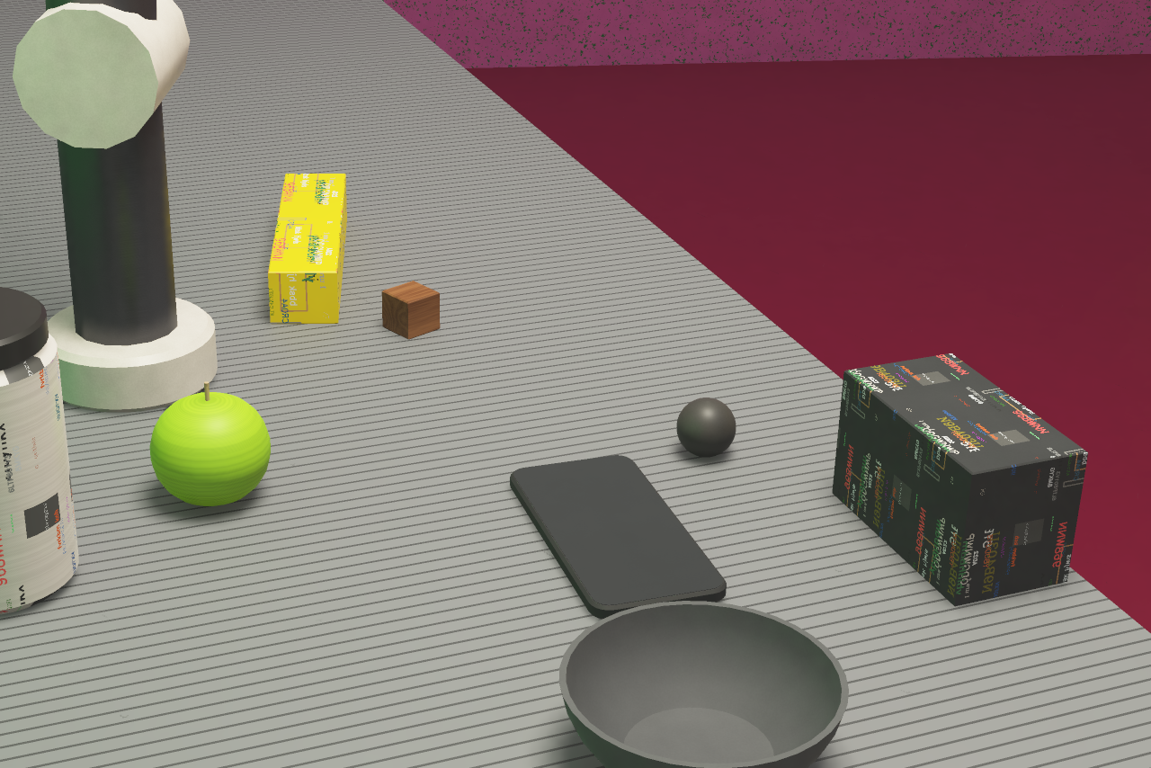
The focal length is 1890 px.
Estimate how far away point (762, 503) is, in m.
1.028
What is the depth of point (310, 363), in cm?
117.2
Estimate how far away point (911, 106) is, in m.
4.384
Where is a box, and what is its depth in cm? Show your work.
Position in the image: (958, 477)
Opposite edges: (842, 399), (1070, 564)
Span in the image = √((1070 − 842)² + (564 − 399)²) = 281 px
Actual span ≈ 14.6 cm
Depth = focal length × actual span / span in the image = 1890 × 14.6 / 281 = 98.2 cm
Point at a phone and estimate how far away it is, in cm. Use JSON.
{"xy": [614, 535], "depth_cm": 97.6}
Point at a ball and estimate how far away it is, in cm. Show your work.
Position in the image: (706, 427)
Opposite edges: (679, 440), (732, 414)
Span in the image = √((732 − 679)² + (440 − 414)²) = 59 px
Actual span ≈ 3.3 cm
Depth = focal length × actual span / span in the image = 1890 × 3.3 / 59 = 105.7 cm
